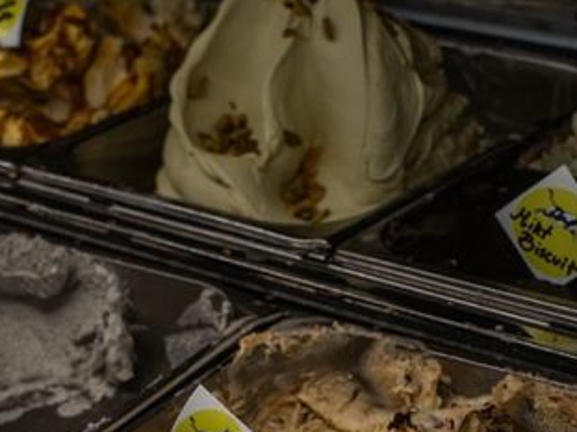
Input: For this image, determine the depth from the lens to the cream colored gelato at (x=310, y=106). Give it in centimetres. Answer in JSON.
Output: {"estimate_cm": 137.9}
